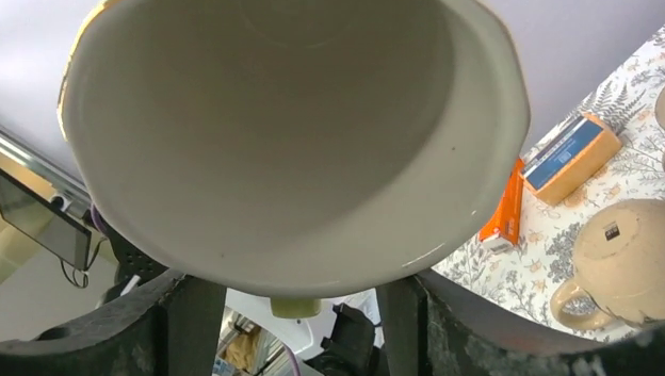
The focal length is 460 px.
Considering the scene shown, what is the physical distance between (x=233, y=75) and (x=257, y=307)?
436mm

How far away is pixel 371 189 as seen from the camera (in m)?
0.114

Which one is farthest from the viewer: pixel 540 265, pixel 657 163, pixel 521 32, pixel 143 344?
pixel 521 32

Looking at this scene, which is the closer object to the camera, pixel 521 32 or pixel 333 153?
pixel 333 153

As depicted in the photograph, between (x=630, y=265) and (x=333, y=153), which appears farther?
(x=630, y=265)

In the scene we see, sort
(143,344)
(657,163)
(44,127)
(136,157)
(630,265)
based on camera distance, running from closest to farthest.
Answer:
(143,344) → (136,157) → (630,265) → (657,163) → (44,127)

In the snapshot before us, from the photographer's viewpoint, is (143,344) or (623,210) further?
(623,210)

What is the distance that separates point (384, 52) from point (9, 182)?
2.637ft

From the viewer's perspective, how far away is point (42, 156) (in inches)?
32.87

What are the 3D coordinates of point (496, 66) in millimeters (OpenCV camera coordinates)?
(26, -20, 76)

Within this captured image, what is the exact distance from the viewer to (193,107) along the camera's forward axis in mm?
117

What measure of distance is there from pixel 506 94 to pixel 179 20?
0.248ft

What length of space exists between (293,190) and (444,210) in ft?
0.131

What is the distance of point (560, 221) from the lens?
563mm

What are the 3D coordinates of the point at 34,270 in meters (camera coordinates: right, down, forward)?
(-1.501, 0.413, 2.211)

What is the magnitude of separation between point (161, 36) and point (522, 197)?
2.066ft

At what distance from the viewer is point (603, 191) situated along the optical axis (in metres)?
0.535

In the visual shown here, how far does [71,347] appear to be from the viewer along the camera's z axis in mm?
60

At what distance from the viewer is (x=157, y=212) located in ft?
0.327

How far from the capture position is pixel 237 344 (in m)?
1.464

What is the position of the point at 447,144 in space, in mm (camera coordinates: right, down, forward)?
(25, -10, 103)

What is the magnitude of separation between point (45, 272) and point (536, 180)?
7.852 feet

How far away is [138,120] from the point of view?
0.323 ft
